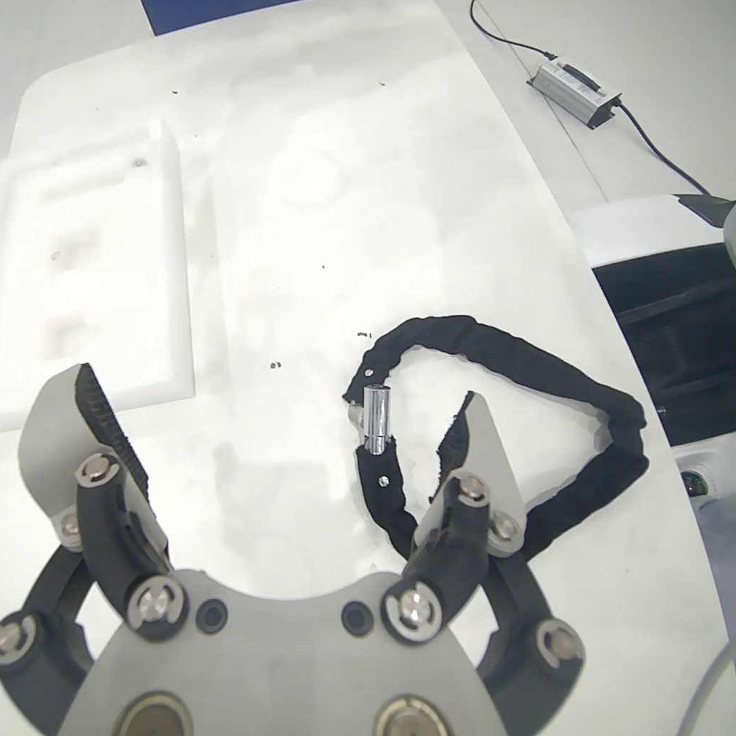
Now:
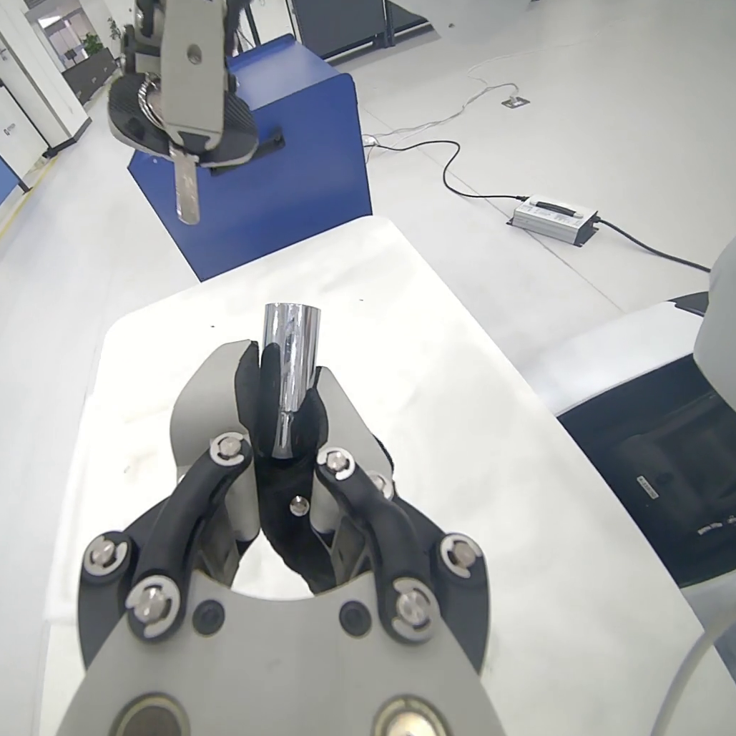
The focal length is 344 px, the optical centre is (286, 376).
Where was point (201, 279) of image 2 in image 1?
[156, 32]
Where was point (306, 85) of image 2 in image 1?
out of view
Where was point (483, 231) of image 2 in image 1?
[500, 83]
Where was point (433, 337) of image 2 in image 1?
[464, 144]
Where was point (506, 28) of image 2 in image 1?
out of view
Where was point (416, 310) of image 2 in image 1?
[448, 109]
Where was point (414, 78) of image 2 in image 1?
out of view
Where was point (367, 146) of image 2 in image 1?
out of view
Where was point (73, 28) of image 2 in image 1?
out of view
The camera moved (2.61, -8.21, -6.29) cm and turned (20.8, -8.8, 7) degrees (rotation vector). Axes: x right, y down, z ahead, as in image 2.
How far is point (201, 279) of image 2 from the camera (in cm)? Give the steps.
In image 1: (156, 32)
Lens distortion: too large to triangulate
Depth ≈ 76.7 cm
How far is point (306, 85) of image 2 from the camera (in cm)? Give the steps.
In image 1: out of view, so can't triangulate
Depth ≈ 53.9 cm
